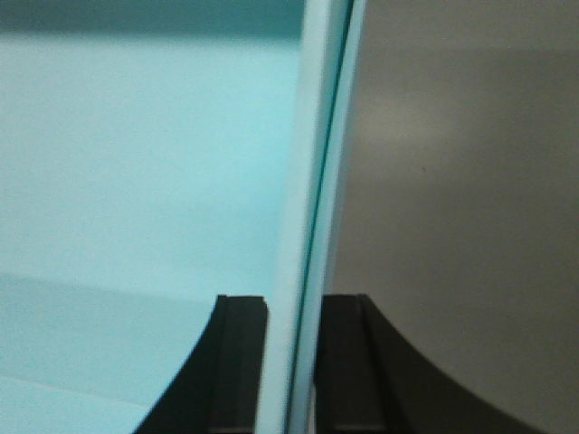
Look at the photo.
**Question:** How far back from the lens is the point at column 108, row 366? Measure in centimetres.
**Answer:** 20.2

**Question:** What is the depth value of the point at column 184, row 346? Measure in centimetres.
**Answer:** 20.1

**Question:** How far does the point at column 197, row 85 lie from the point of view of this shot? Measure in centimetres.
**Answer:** 16.7

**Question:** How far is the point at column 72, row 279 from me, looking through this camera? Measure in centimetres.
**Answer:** 18.3

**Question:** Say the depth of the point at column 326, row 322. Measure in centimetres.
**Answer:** 9.9

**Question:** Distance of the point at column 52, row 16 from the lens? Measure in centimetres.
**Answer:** 20.3

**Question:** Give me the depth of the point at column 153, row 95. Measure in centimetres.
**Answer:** 17.1

